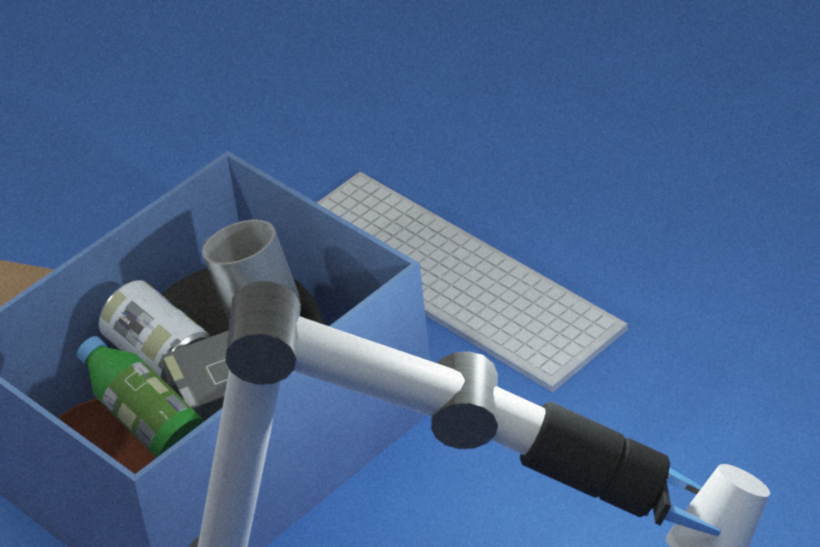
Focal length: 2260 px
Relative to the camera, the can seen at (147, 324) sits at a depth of 7.9 ft.
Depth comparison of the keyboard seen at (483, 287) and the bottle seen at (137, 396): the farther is the keyboard.
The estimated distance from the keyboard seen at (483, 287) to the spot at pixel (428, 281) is 0.2 ft.
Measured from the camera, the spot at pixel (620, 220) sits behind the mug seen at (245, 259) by 1.2 ft.
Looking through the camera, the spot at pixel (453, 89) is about 9.7 ft away.
